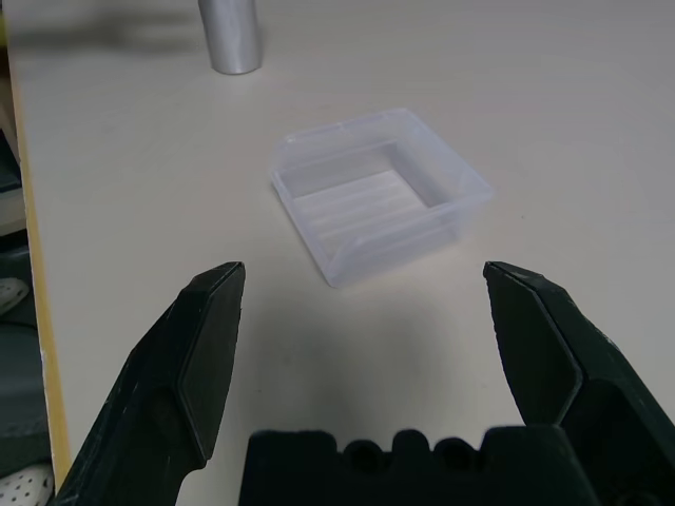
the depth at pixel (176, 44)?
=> 18 in
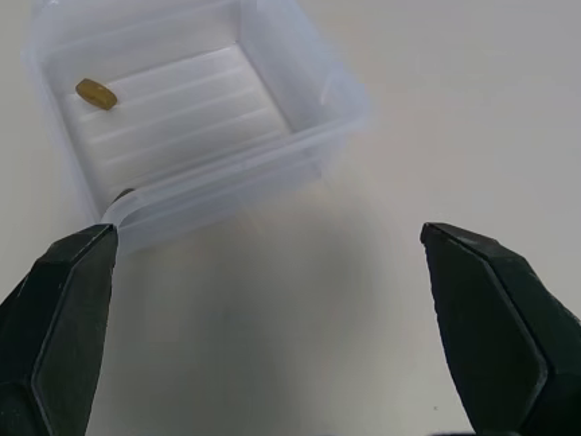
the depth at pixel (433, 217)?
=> 9 in
